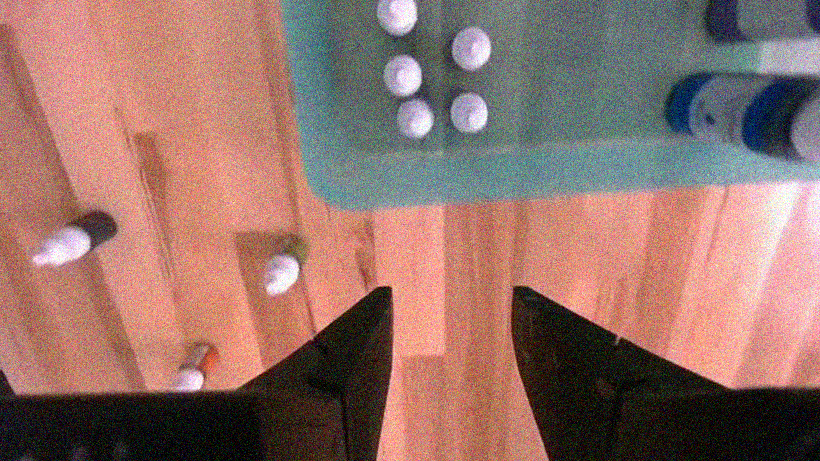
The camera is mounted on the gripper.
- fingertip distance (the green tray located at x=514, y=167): 15.8 centimeters
